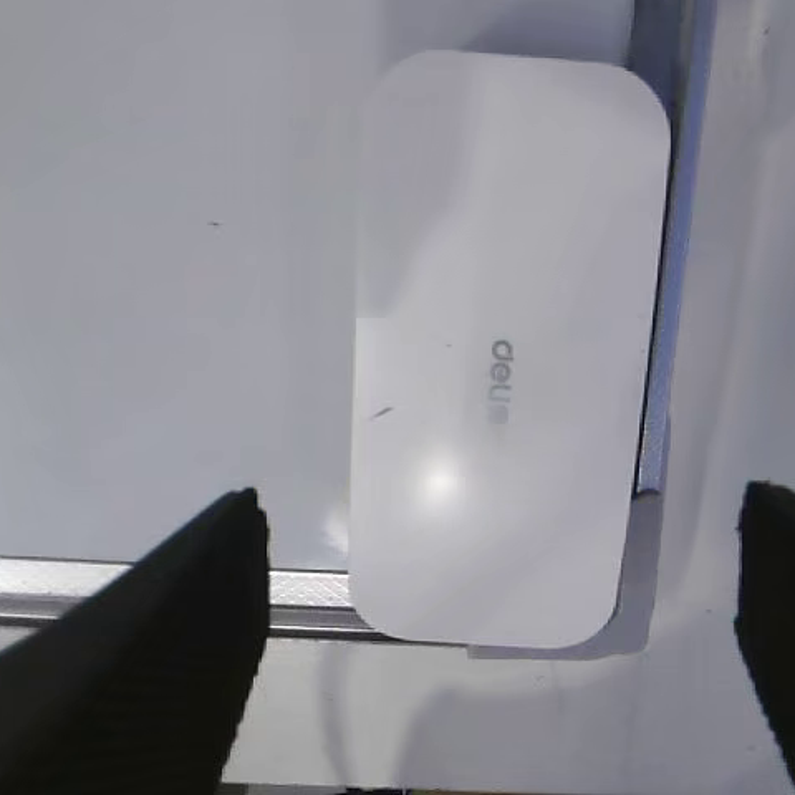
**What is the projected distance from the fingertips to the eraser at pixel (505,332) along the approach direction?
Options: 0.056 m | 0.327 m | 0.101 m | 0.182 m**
0.056 m

